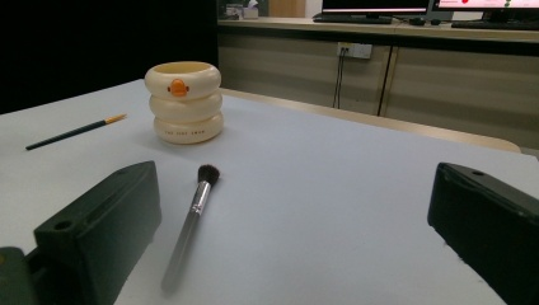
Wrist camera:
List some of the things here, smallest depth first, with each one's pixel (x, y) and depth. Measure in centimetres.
makeup brush: [209, 174], 29.9 cm
black paintbrush: [111, 120], 46.7 cm
black keyboard: [468, 24], 131.1 cm
white power outlet: [354, 50], 140.6 cm
black keyboard: [319, 18], 168.2 cm

